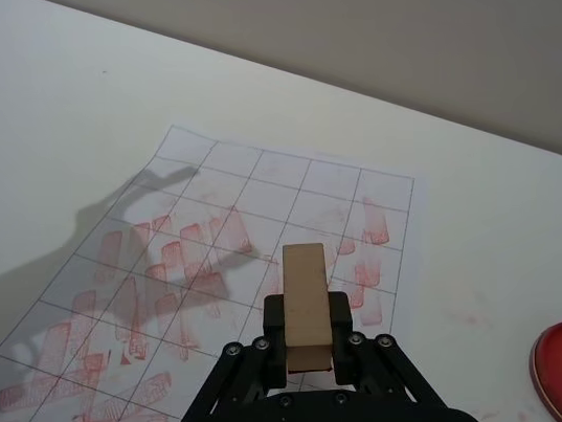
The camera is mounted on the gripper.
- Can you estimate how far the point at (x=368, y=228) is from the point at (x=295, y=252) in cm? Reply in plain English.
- Roughly 13.2 centimeters in a straight line.
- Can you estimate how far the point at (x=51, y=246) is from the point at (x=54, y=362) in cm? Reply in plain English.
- Roughly 8.9 centimeters in a straight line.
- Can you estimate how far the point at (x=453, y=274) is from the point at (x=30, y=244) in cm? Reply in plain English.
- Roughly 30.8 centimeters in a straight line.
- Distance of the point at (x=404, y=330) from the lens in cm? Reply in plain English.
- 26.1 centimeters, roughly.
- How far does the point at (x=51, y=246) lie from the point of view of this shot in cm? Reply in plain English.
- Roughly 31.2 centimeters.
